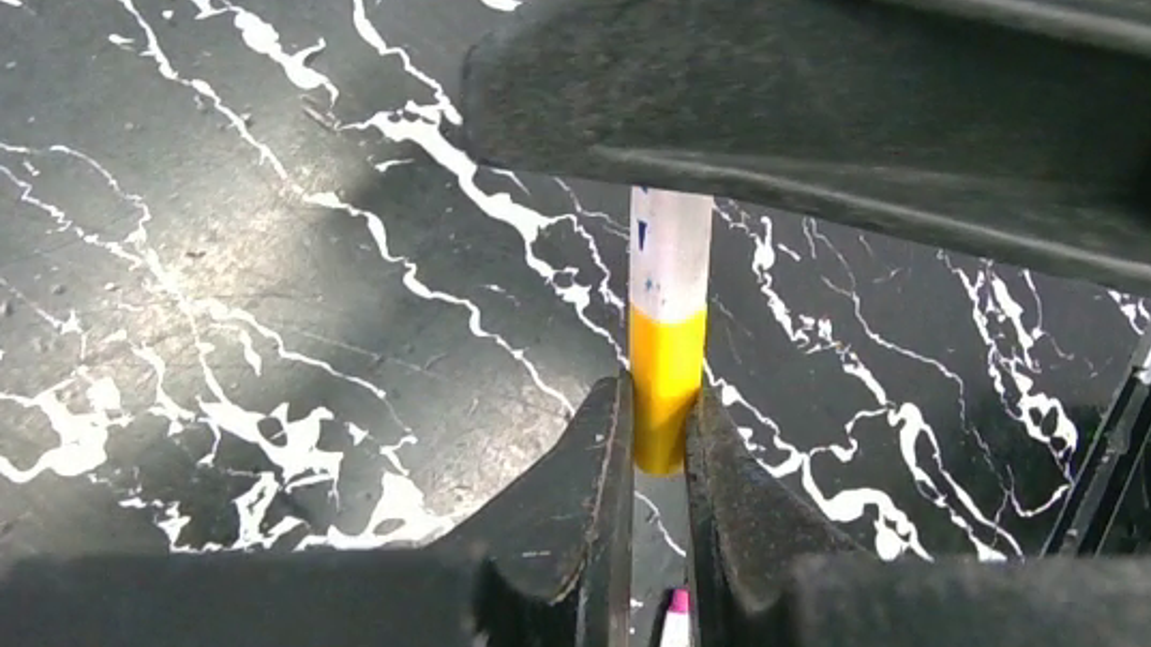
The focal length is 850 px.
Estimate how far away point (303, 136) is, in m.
0.247
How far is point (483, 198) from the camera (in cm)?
27.2
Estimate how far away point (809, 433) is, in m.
0.326
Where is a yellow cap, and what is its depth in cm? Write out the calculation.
Pixel: (665, 348)
Endpoints: (636, 390), (698, 394)
Size in the image = √((698 − 636)² + (394 − 390)²) = 62 px
True size ≈ 1.0 cm
Distance = focal length × true size / size in the image = 850 × 1.0 / 62 = 13.7 cm
